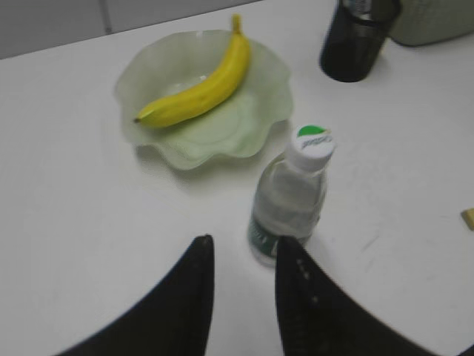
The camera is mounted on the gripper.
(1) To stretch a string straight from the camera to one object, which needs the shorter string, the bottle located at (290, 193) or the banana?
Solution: the bottle
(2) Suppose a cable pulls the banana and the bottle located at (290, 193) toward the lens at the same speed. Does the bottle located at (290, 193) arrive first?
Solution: yes
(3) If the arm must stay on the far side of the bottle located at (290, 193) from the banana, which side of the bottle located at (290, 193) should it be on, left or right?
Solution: right
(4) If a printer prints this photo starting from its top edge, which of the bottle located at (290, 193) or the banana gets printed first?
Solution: the banana
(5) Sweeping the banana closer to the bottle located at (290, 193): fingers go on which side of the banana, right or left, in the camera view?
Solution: left
